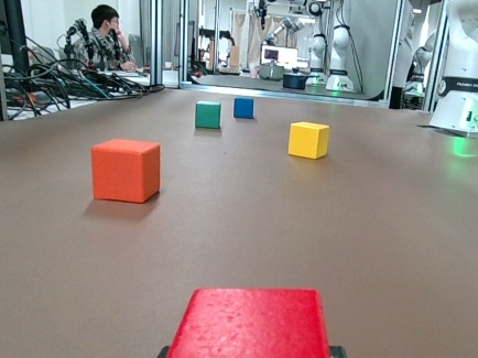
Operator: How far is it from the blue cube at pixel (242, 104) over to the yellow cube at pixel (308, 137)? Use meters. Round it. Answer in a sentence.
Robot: In the real scene, the blue cube at pixel (242, 104) and the yellow cube at pixel (308, 137) are separated by 0.48 m, point to point.
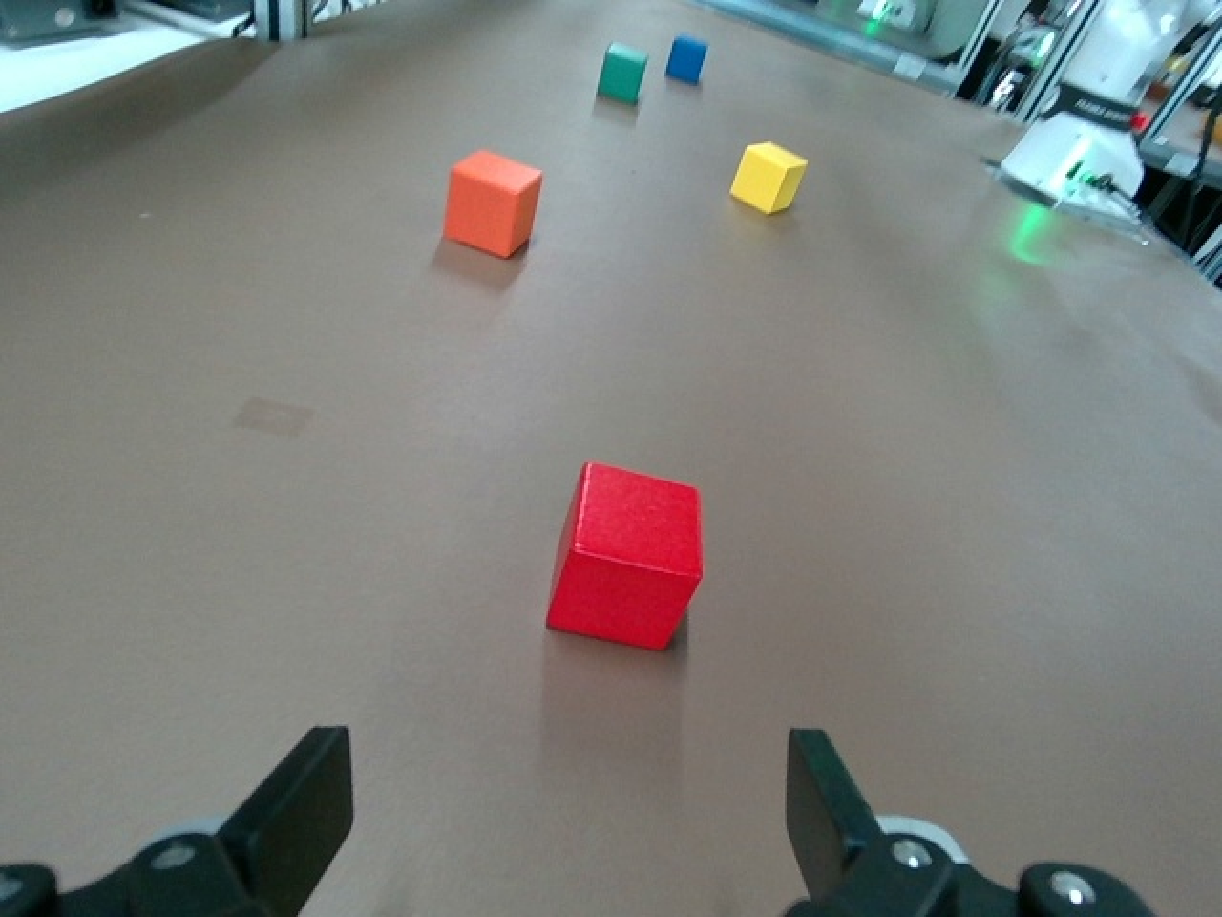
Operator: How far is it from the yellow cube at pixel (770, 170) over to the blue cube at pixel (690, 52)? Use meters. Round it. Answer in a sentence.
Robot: In the real scene, the yellow cube at pixel (770, 170) and the blue cube at pixel (690, 52) are separated by 0.48 m, point to point.
